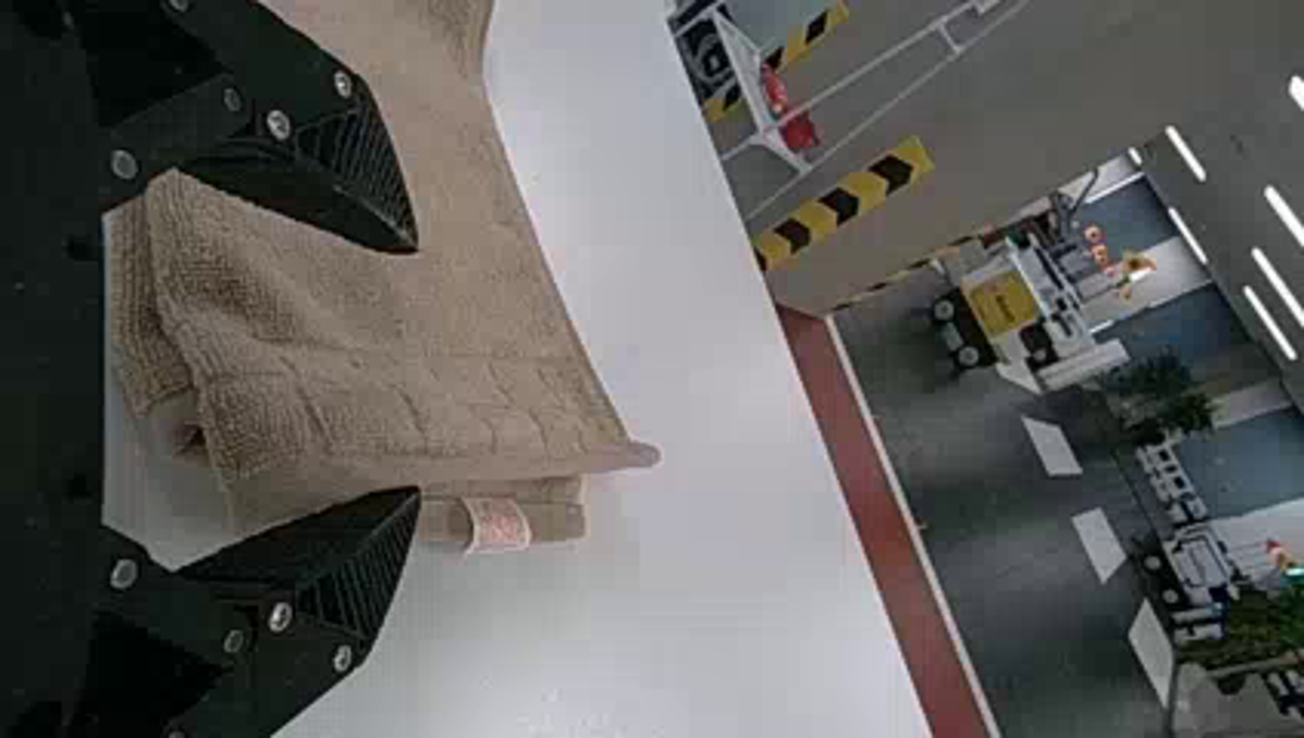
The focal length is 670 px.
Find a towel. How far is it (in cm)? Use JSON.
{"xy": [342, 370], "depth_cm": 23.9}
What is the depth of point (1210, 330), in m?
10.60
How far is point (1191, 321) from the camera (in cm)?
1065.3
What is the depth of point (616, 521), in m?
0.33
